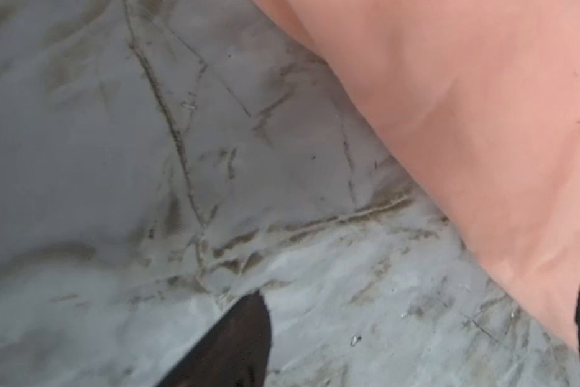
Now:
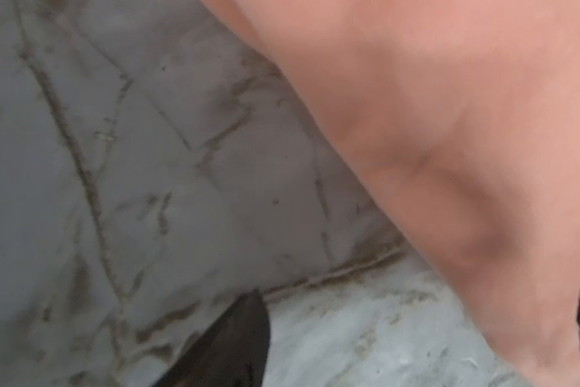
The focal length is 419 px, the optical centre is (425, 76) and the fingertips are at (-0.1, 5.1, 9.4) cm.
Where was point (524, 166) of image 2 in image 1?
[501, 123]
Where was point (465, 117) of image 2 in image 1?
[455, 86]
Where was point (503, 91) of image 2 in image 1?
[483, 66]
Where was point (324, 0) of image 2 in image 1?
[351, 1]
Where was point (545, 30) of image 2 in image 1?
[513, 20]
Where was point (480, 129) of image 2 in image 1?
[467, 96]
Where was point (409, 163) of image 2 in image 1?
[415, 122]
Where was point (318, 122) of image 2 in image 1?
[347, 91]
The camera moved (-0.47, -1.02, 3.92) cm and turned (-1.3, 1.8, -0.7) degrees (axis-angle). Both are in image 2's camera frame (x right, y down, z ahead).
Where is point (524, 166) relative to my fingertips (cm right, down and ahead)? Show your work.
In image 1: (501, 123)
Lens distortion: small
Without the rotation = (501, 123) rotated by (1.3, -1.8, 0.7) degrees = (487, 114)
Shift in y = 114 - 166 = -52 px
Pixels from centre = 114 - 76 = 38 px
Depth = (focal length * move down - pixels from centre * move ahead) / shift = (419 * (-1.02) - 38 * 3.92) / (-52) = (-427.38 - 148.96) / (-52) = -576.34 / (-52) = 11.1 cm
Right of the camera: about 2.6 cm
Down from the camera: about 2.2 cm
Offset = (right, down, depth) - fingertips = (2.6, 2.2, 11.1) - (-0.1, 5.1, 9.4) = (2.7, -2.9, 1.7) cm
Would the fingertips close on that exact spot? no
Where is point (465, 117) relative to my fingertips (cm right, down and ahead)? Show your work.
In image 1: (455, 86)
Lens distortion: small
Without the rotation = (455, 86) rotated by (1.3, -1.8, 0.7) degrees = (442, 77)
Shift in y = 77 - 117 = -40 px
Pixels from centre = 77 - 76 = 1 px
Depth = (focal length * move down - pixels from centre * move ahead) / shift = (419 * (-1.02) - 1 * 3.92) / (-40) = (-427.38 - 3.92) / (-40) = -431.3 / (-40) = 10.8 cm
Right of the camera = (x - centre x) * depth / focal length = (465 - 425) * 10.8 / 419 = 1.0 cm
Down from the camera = (y - centre y) * depth / focal length = (117 - 76) * 10.8 / 419 = 1.1 cm
Offset = (right, down, depth) - fingertips = (1.0, 1.1, 10.8) - (-0.1, 5.1, 9.4) = (1.1, -4.0, 1.4) cm
Would the fingertips close on that exact spot? no
